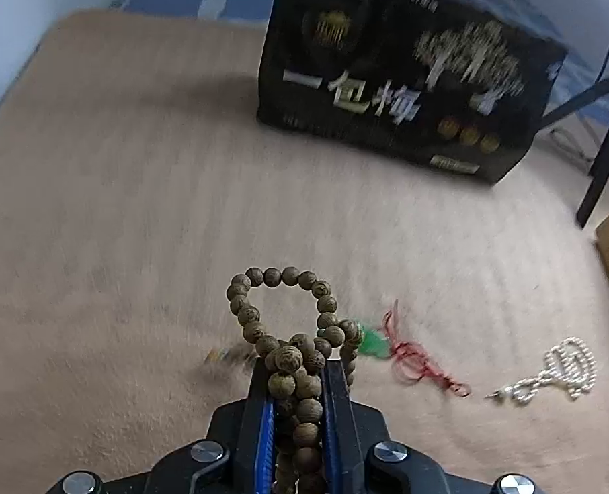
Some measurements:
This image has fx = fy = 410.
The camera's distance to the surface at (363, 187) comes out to 319 mm.
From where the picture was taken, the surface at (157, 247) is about 251 mm away.
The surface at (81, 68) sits 341 mm from the camera.
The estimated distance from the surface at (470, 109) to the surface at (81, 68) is 363 mm.
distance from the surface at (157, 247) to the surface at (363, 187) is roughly 162 mm
